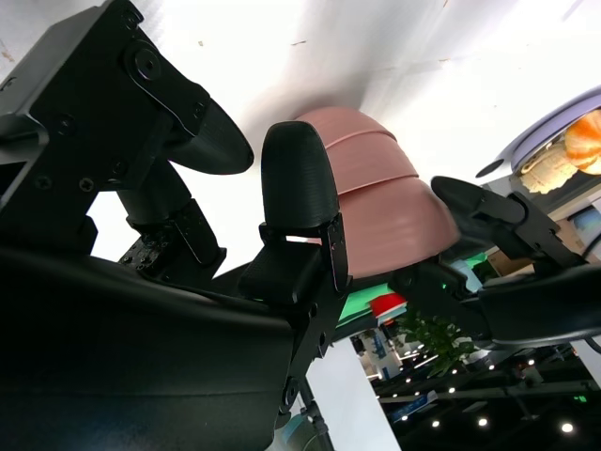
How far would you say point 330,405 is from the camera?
1.704 m

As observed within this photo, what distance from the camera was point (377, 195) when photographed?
272 mm

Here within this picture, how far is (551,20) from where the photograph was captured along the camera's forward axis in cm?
37.1

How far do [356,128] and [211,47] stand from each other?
0.129 m

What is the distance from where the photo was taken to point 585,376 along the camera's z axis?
398.5 centimetres

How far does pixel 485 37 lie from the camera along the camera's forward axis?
1.150ft

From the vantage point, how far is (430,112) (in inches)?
17.42

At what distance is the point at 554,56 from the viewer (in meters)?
0.444

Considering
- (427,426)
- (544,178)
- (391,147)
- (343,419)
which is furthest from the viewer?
(427,426)

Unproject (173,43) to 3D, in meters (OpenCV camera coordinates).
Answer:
(-0.076, -0.108, 0.215)

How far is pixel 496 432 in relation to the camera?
4287mm

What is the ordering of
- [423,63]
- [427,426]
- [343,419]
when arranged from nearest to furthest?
[423,63]
[343,419]
[427,426]

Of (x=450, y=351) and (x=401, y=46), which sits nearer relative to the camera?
(x=401, y=46)

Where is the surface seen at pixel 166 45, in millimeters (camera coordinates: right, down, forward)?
(-80, -107, 214)

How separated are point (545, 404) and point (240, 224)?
16.335 feet

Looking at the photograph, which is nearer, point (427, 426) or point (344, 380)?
point (344, 380)

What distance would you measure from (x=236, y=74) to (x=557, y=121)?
0.556 meters

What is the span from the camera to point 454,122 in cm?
49.8

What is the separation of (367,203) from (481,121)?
360mm

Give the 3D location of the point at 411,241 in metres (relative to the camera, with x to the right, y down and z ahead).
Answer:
(0.077, 0.010, 0.262)

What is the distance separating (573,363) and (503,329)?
501.7cm

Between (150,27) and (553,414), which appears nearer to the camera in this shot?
(150,27)

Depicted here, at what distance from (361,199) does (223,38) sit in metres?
0.141
